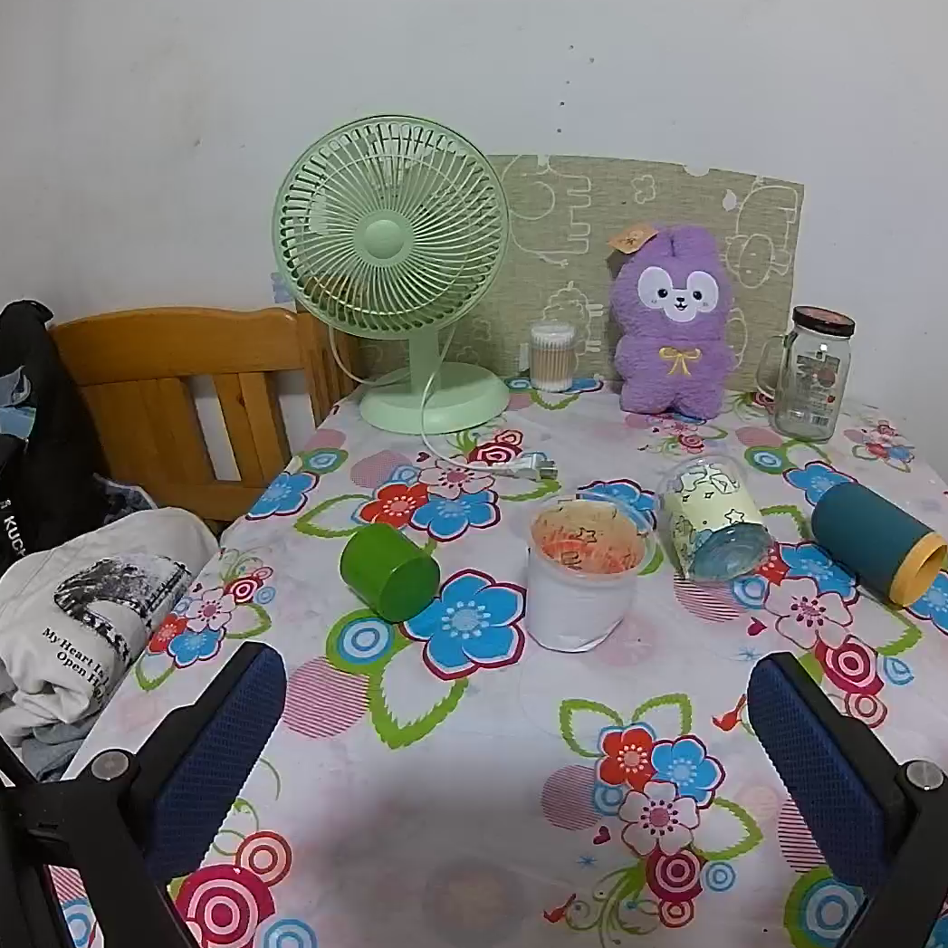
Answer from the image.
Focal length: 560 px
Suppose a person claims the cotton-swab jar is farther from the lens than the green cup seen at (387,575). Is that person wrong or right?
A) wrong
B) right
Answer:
B) right
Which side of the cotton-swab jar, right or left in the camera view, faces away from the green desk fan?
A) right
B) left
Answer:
A) right
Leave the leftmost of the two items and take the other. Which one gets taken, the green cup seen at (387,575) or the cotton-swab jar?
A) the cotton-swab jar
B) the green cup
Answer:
A) the cotton-swab jar
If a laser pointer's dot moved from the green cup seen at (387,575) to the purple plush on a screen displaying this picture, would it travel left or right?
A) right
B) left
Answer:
A) right
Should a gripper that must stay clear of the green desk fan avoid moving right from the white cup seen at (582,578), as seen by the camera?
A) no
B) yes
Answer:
A) no
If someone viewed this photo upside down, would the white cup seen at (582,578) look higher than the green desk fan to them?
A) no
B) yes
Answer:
B) yes
